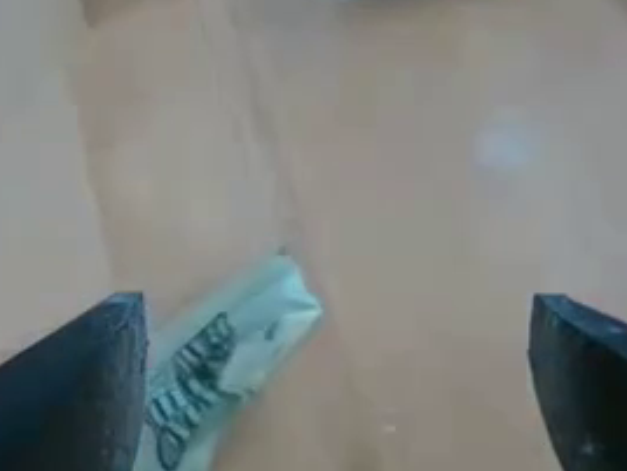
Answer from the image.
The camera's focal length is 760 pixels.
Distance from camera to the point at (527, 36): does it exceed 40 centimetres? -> No
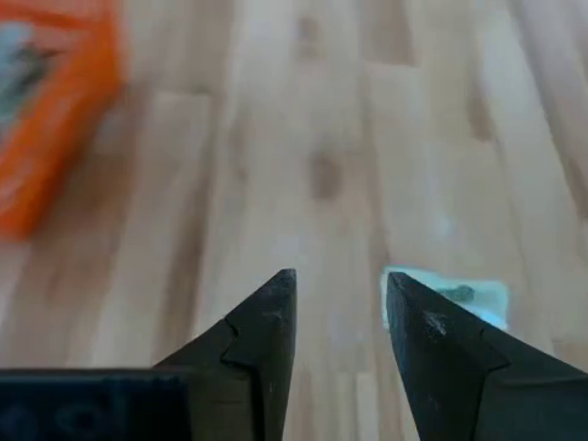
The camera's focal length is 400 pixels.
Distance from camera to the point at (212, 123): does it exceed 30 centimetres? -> No
